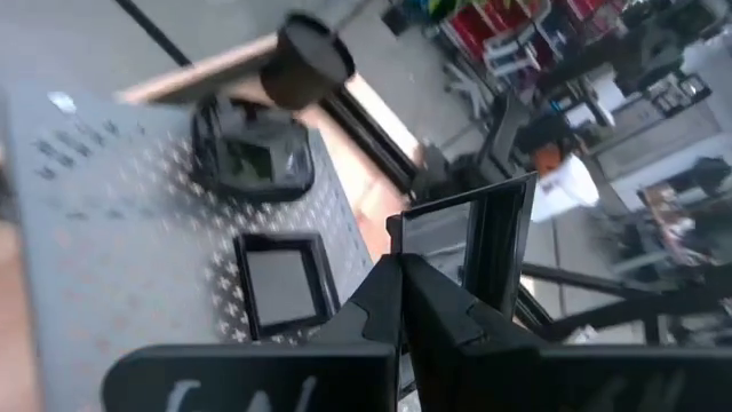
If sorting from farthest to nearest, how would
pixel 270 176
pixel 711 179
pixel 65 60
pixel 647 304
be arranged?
pixel 711 179 > pixel 65 60 > pixel 647 304 > pixel 270 176

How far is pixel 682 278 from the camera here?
1.994 feet

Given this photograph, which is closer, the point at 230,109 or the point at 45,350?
the point at 45,350

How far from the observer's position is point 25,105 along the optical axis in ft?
0.62

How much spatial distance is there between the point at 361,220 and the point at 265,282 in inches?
12.97

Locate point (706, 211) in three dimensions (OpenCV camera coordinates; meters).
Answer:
(3.994, 0.013, 4.340)

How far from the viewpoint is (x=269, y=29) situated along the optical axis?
2133 mm

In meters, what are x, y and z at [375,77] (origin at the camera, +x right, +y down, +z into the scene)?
(0.049, -0.990, 2.759)

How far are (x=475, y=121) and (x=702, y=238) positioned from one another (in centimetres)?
322.0

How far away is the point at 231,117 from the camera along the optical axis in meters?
0.23

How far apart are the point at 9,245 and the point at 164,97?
0.20 metres

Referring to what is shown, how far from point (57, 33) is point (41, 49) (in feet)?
0.34

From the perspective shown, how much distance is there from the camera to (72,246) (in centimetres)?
17.5

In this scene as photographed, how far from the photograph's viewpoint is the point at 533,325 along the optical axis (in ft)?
2.47

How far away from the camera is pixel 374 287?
81 millimetres

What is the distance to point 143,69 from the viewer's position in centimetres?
142.9

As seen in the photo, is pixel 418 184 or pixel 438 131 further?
pixel 438 131

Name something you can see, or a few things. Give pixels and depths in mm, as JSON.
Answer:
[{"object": "small glossy square plate", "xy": [463, 234], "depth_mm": 119}]
